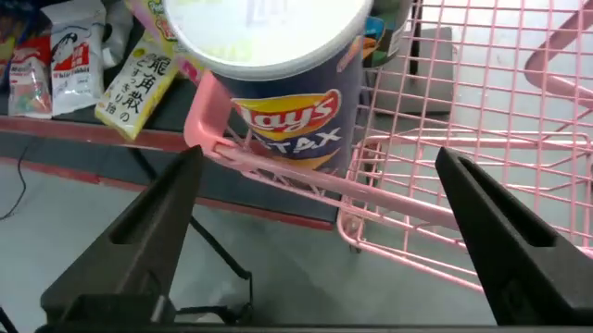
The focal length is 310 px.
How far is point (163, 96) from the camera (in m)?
0.519
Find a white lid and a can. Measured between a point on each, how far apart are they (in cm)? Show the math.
White lid: pixel (258, 40), depth ≈ 9.0 cm
Can: pixel (279, 46), depth ≈ 8.9 cm
Gap across the image ≈ 0.7 cm
Depth gap = 9.0 - 8.9 = 0.1 cm
Total distance = sqrt(gap across the image^2 + depth gap^2) = sqrt(0.7^2 + 0.1^2) = 0.7 cm
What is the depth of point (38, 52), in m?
0.595
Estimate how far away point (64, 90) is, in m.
0.573
